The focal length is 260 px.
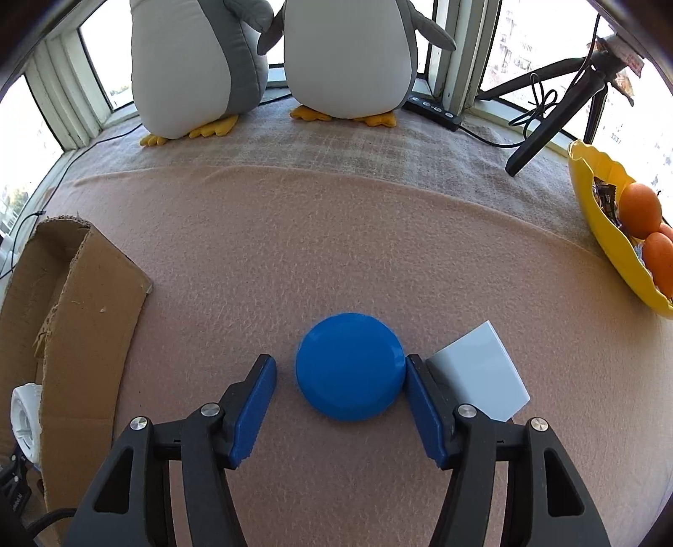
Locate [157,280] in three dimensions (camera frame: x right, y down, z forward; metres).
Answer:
(-0.122, -0.008, 0.145)

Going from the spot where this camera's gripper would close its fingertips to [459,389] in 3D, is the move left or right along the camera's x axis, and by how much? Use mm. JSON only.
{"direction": "right", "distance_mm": 50}

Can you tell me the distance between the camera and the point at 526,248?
0.15m

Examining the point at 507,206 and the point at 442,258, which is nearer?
the point at 442,258

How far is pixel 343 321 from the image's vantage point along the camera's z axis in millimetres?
112

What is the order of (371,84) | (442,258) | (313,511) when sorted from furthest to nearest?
(371,84)
(442,258)
(313,511)

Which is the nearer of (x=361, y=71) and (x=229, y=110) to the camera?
(x=361, y=71)

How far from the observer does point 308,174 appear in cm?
17.6

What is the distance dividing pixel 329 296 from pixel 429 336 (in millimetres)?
56

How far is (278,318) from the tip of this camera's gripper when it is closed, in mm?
40

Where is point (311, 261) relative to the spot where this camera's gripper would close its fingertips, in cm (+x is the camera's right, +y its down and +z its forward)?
(-1.6, -5.4, 1.8)

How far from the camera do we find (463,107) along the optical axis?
221 millimetres

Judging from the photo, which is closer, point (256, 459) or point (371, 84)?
point (256, 459)

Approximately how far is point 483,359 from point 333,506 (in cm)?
9.9

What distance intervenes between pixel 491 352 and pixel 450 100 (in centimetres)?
26.5

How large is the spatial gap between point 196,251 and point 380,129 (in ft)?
0.63

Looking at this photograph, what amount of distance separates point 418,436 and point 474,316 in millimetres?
71

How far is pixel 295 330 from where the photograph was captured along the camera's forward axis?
0.429 ft

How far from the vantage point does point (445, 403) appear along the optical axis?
8.0 cm

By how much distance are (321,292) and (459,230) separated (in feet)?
0.33

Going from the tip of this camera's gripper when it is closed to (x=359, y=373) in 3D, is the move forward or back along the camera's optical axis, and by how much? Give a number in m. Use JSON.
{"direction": "back", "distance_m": 0.025}

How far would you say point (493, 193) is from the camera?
0.574ft

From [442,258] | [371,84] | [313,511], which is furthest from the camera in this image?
[371,84]

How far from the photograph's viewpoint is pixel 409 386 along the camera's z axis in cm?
10.6

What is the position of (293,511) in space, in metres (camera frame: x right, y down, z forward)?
(-0.022, 0.106, 0.092)

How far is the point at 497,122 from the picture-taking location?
0.726ft

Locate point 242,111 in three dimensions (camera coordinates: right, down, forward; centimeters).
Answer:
(-10.0, -19.2, 21.3)
